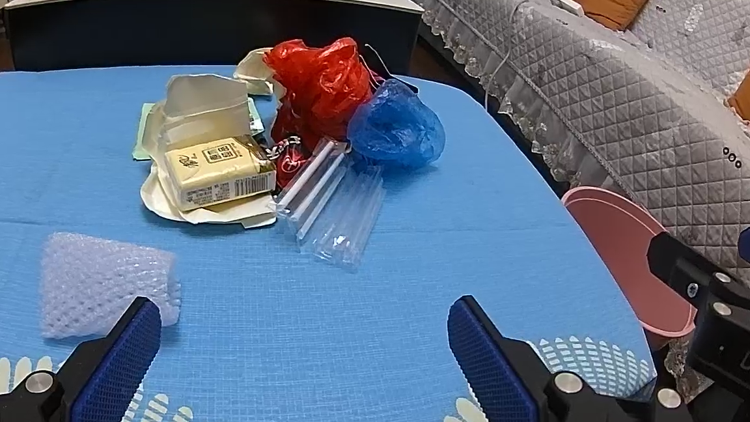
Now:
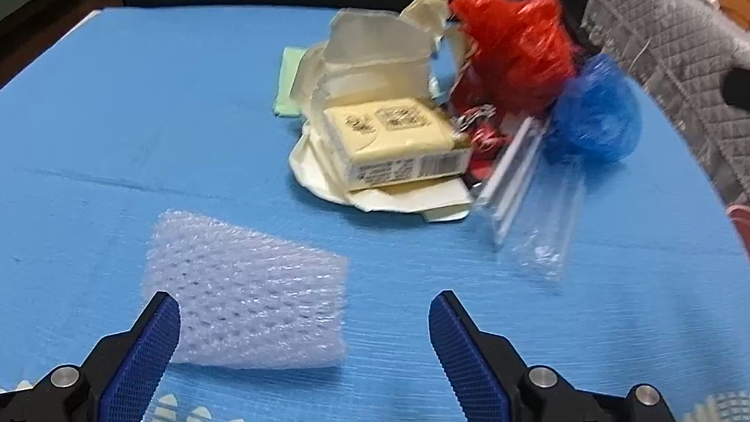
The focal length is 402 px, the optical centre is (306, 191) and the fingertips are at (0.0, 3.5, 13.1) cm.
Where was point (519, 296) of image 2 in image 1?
[318, 275]
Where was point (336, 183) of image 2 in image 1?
[174, 206]
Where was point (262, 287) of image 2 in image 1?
[114, 272]
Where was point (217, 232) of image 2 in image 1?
[86, 242]
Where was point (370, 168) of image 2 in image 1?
[195, 193]
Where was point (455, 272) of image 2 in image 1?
[265, 261]
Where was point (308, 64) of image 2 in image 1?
[154, 118]
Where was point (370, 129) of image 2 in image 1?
[195, 164]
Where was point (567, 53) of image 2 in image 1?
[365, 84]
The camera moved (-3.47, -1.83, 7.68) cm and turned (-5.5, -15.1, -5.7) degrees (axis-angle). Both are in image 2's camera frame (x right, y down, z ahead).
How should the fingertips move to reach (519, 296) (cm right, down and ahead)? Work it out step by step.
Same point in image 1: (318, 275)
Lens distortion: too large to triangulate
Estimated depth ≈ 17.4 cm
Right of the camera ≈ 10.5 cm
Down from the camera ≈ 5.2 cm
From the fingertips = (right, down, depth) − fingertips = (10.5, 5.2, 17.4) − (0.0, 3.5, 13.1) = (10.5, 1.7, 4.3) cm
Would the fingertips close on that exact spot? no
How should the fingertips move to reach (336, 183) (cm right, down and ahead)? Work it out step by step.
Same point in image 1: (174, 206)
Lens distortion: too large to triangulate
Estimated depth ≈ 21.4 cm
Right of the camera = (x − centre x) × depth / focal length = (336 − 306) × 21.4 / 402 = 1.6 cm
Down from the camera = (y − centre y) × depth / focal length = (183 − 191) × 21.4 / 402 = -0.4 cm
From the fingertips = (right, down, depth) − fingertips = (1.6, -0.4, 21.4) − (0.0, 3.5, 13.1) = (1.6, -3.9, 8.3) cm
Would the fingertips close on that exact spot? no
